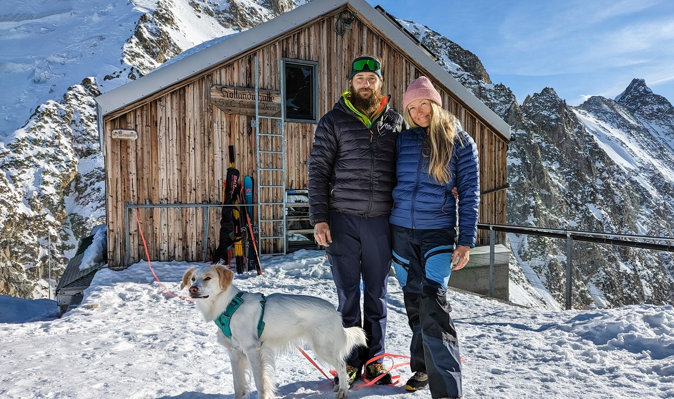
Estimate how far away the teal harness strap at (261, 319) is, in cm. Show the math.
Endpoints: (263, 294), (259, 338)
Physical size ≈ 27.5 cm
Size in pixels = √((263 - 259)² + (338 - 294)²) = 44 px
Focal length ≈ 370 px
Distance from the camera = focal length · physical size / size in pixels = 370 · 27.5 / 44 = 231.2 cm
